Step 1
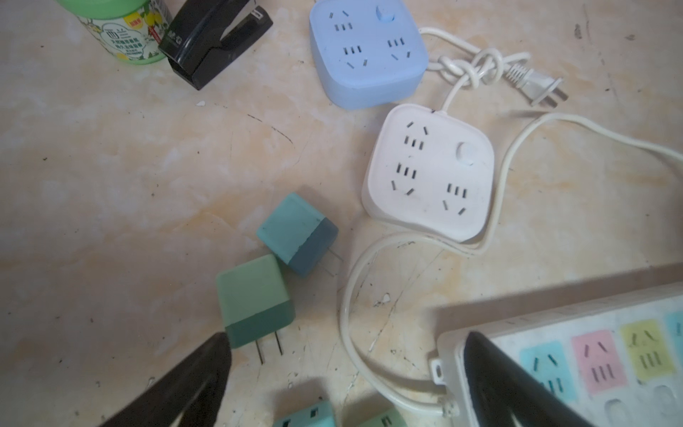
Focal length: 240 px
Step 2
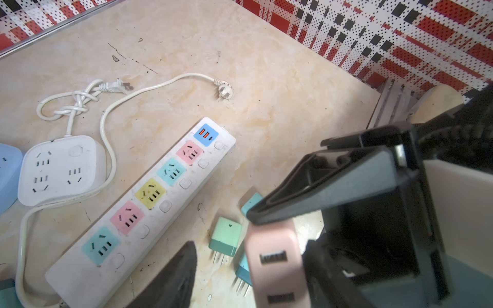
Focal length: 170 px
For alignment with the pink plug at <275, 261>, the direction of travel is right.
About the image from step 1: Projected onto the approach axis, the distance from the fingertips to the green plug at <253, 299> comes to 53 mm.
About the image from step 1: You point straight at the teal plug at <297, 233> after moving 32 mm to the left and 0 mm up.
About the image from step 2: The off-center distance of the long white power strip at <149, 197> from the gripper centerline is 153 mm to the left.
